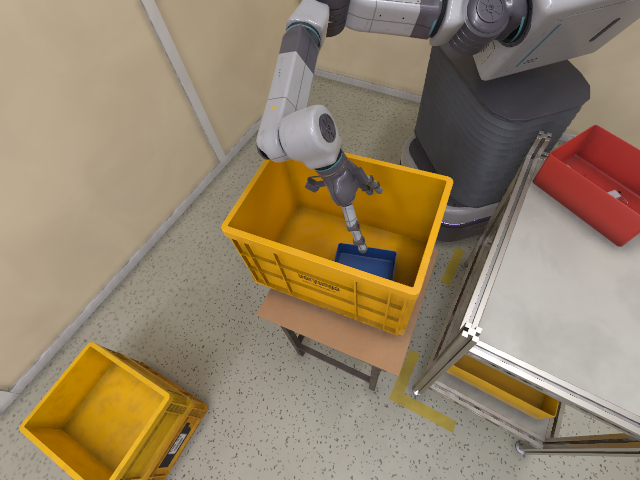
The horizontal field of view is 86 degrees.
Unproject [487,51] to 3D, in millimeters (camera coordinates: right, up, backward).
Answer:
(432, 486, -894)

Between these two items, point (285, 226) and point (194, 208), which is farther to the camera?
point (194, 208)

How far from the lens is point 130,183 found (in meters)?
1.474

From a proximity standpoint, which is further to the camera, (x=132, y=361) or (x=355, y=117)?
(x=355, y=117)

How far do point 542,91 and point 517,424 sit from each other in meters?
0.966

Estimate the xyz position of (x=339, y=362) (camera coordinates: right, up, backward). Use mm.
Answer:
(68, -426, -1206)

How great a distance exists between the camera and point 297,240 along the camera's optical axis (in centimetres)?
103.8

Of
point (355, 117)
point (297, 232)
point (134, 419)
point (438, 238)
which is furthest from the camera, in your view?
point (355, 117)

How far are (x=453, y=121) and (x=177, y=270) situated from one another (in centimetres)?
132.5

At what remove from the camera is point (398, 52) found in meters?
1.891

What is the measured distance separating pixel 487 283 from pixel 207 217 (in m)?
1.395

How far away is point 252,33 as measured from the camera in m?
1.747

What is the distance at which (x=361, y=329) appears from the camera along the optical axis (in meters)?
0.894

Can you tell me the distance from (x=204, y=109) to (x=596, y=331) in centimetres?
168.4

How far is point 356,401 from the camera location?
1.259m

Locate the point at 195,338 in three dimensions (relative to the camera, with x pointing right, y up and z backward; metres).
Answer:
(-0.518, -0.410, -1.442)

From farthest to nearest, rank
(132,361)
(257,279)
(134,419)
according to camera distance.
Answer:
(132,361) > (134,419) > (257,279)

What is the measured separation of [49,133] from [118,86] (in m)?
0.293

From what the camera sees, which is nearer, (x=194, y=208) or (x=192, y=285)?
(x=192, y=285)

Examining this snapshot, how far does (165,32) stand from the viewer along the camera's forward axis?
1.333 meters

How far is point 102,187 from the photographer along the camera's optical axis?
53.98 inches

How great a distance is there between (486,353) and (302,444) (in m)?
0.810

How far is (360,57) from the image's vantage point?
2035 millimetres
